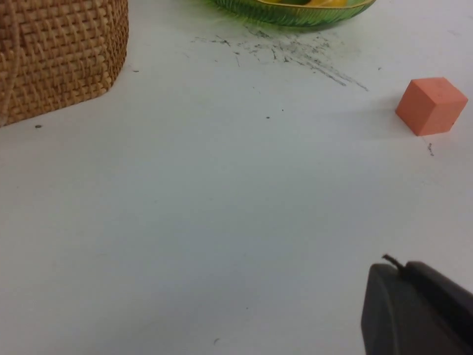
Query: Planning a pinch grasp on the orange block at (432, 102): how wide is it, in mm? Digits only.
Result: 50
